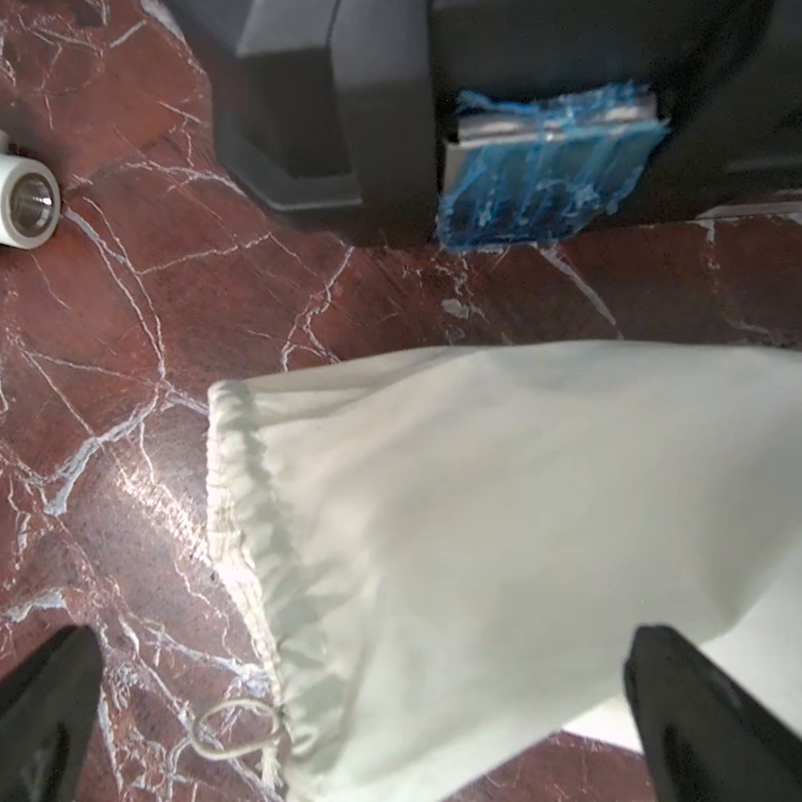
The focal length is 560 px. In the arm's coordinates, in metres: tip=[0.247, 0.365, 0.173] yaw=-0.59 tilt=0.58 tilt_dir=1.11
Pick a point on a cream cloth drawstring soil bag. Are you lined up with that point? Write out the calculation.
Cream cloth drawstring soil bag: pixel (383, 469)
Where the gripper would land: (375, 597)
Gap right in the picture ≈ 0.002 m
Gap up in the picture ≈ 0.024 m
Picture right, in the arm's axes = (cos(yaw), sin(yaw)) = (cos(-0.59), sin(-0.59)) = (0.831, -0.556)
Picture up, in the arm's axes = (-sin(yaw), cos(yaw)) = (0.556, 0.831)
Move = gap right × picture right + gap up × picture up = 0.002 × (0.831, -0.556) + 0.024 × (0.556, 0.831) = (0.015, 0.019) m
New position = tip + move = (0.247, 0.365) + (0.015, 0.019) = (0.262, 0.384) m
Distance to move = √(0.015² + 0.019²) = 0.024 m
Lined up (within 0.02 m)? 0.024 ≥ 0.02, so no
